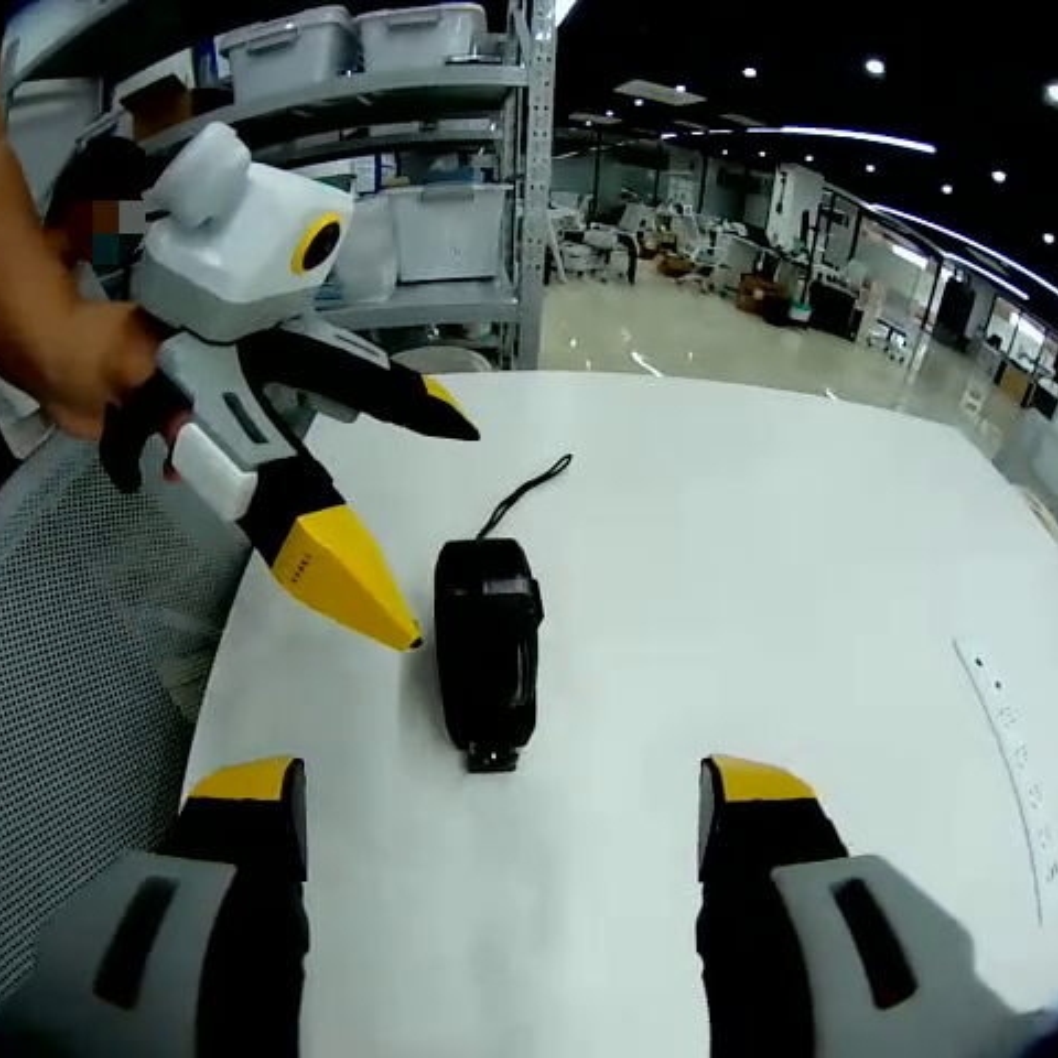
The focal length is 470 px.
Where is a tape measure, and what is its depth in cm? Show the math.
Location: (488, 640)
Edge pixels: (434, 601), (543, 616)
Apparent size = √((543 − 434)² + (616 − 601)²) = 110 px
Physical size ≈ 4.7 cm
Depth = focal length × physical size ÷ apparent size = 470 × 4.7 ÷ 110 = 20.1 cm
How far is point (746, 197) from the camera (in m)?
4.023
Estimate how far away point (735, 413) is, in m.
0.499
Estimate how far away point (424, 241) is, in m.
0.921
